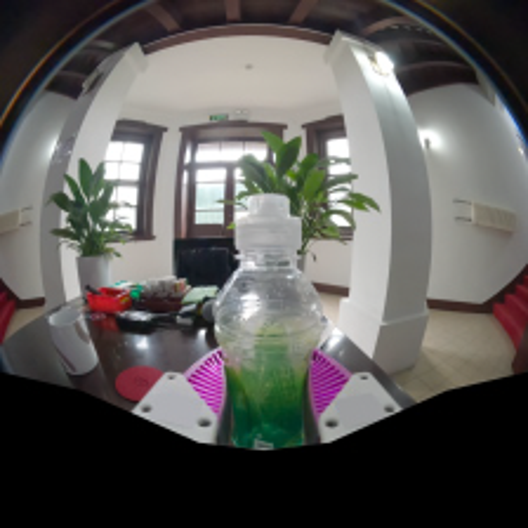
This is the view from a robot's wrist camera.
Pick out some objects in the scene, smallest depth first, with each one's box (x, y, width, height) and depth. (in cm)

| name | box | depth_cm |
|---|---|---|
| red round coaster | [116, 365, 47, 36] | 21.7 |
| red plastic tray | [87, 288, 45, 26] | 44.7 |
| brown basket | [134, 288, 57, 26] | 50.6 |
| white cup | [141, 283, 12, 16] | 55.1 |
| white cup | [146, 278, 17, 17] | 56.2 |
| black office chair | [177, 248, 61, 40] | 101.2 |

